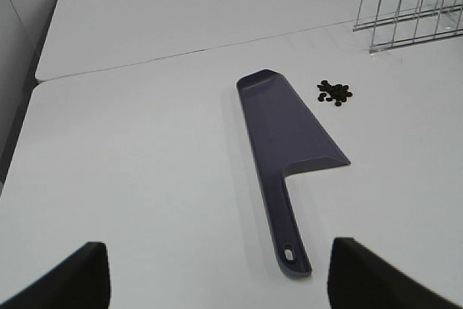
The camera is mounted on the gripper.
- Does reaching the dustpan seen at [283, 146] mean moving the hand left or right?
- Right
- Suppose you drive the end effector forward by 20 centimeters. Would you still come up short of the dustpan seen at [283, 146]?
- Yes
